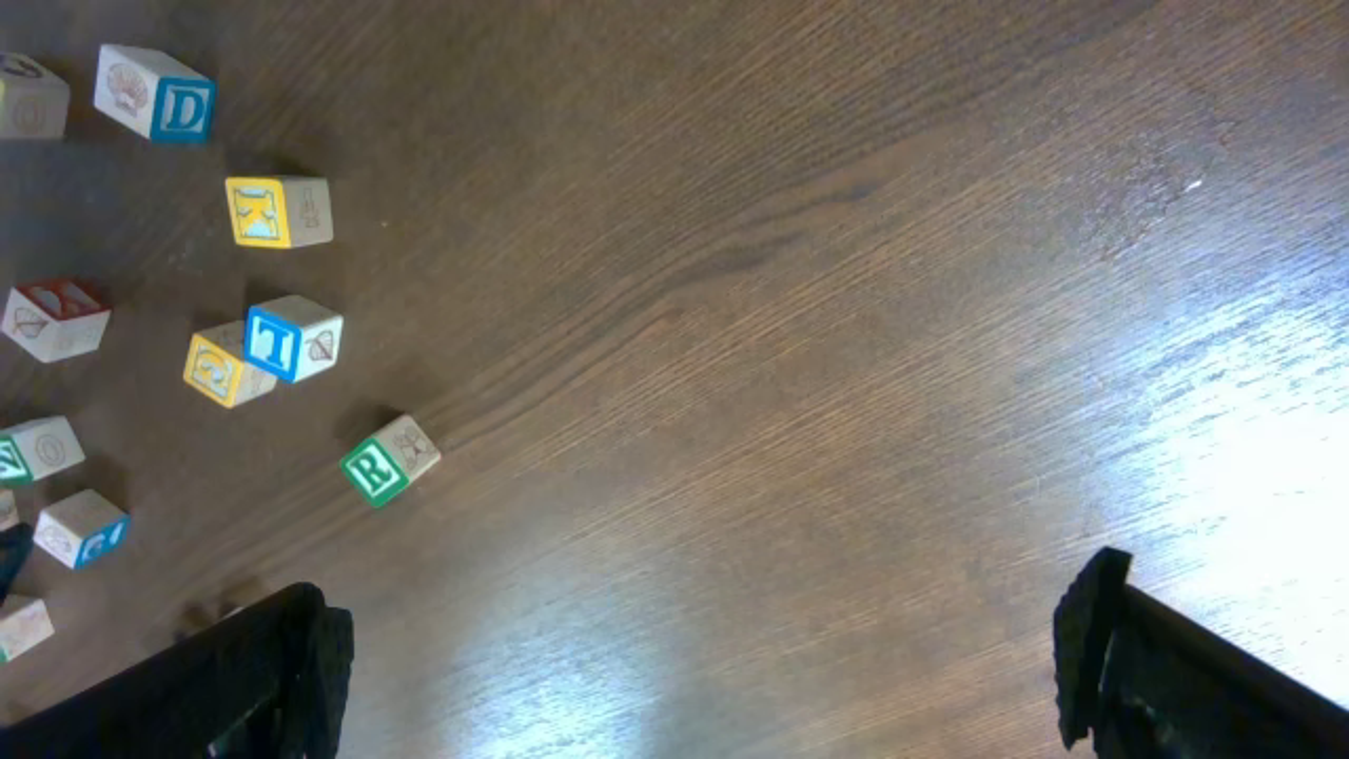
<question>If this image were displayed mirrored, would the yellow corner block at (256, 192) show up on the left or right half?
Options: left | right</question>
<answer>right</answer>
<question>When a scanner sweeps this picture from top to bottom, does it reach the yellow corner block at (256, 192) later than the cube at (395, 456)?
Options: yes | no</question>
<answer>no</answer>
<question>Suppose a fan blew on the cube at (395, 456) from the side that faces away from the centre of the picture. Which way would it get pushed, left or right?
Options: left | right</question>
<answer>right</answer>
